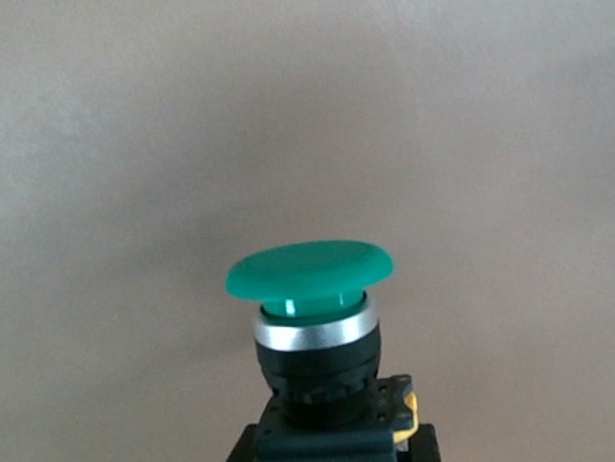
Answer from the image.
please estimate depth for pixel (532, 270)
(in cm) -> 30.1 cm.
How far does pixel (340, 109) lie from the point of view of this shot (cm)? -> 28.3 cm.
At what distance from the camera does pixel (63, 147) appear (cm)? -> 30.7 cm.
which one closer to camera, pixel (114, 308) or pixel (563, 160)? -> Pixel (563, 160).
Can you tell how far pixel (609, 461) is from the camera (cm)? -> 34.1 cm.
